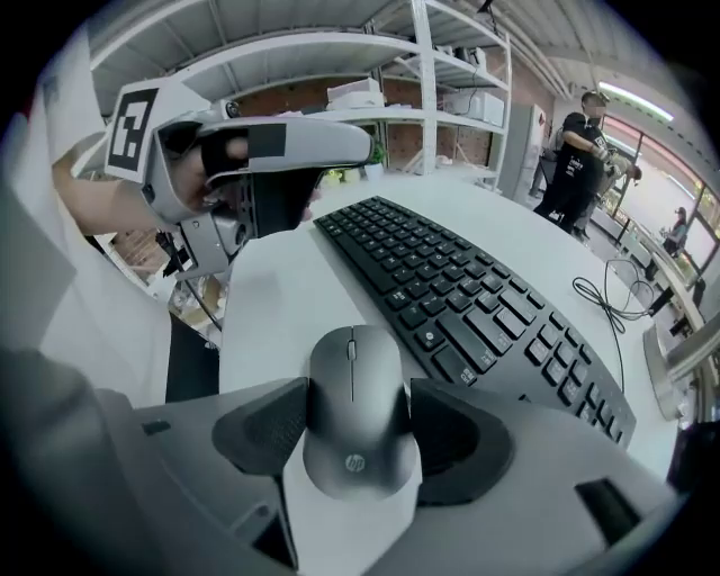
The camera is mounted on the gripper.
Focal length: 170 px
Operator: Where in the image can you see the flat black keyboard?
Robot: x=474, y=298
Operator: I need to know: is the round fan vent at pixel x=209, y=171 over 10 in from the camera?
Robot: I don't see a round fan vent.
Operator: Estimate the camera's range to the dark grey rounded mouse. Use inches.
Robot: I'd estimate 3.2 in.
